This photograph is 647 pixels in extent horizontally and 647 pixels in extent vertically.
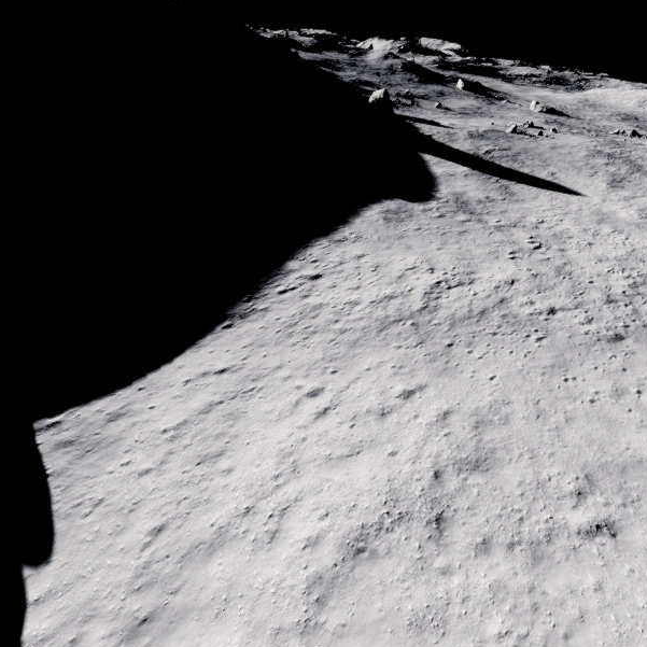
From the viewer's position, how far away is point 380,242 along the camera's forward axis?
23546 mm

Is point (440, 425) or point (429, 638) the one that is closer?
point (429, 638)

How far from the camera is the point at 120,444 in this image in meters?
11.2

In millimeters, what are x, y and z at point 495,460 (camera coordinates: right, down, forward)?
(5189, 4119, 10375)

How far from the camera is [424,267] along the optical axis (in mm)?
20874

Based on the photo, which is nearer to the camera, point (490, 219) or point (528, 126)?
point (490, 219)

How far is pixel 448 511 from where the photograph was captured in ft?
30.2

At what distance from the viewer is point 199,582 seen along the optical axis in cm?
809

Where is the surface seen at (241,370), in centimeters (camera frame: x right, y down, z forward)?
(-335, 194, 1412)

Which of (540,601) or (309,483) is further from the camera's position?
(309,483)

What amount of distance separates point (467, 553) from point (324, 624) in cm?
372

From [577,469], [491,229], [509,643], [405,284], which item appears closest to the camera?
[509,643]

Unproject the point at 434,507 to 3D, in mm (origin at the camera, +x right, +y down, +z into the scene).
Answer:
(3001, 4982, 9316)

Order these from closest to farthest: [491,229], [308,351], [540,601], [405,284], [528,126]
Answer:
[540,601] < [308,351] < [405,284] < [491,229] < [528,126]

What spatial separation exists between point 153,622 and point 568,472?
11.2 m

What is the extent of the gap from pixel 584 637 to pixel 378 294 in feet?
46.6

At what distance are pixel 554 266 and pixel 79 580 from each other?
25.8m

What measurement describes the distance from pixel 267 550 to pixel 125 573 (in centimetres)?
337

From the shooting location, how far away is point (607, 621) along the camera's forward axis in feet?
23.5

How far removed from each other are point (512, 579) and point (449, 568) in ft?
4.55

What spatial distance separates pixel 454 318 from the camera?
1657cm

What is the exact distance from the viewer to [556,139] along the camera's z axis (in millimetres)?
53631

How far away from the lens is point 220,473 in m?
10.4
